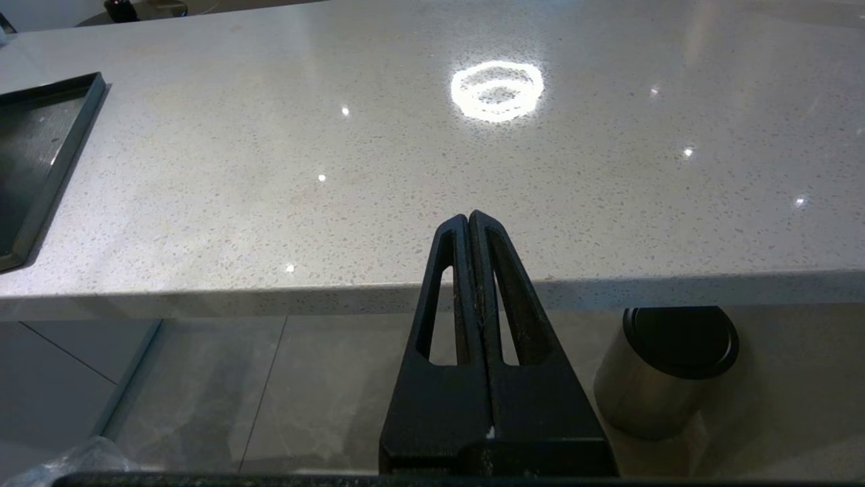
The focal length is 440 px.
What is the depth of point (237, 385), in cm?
116.2
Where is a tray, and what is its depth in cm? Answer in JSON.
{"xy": [46, 112], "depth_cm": 54.2}
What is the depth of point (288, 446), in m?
1.046
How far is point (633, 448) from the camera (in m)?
0.963
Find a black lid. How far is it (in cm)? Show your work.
Location: (683, 339)
Edge pixels: (629, 344), (737, 342)
Apparent size = √((737 - 629)² + (344 - 342)²) = 108 px
Real size ≈ 19.5 cm
Distance = focal length · real size / apparent size = 440 · 19.5 / 108 = 79.4 cm
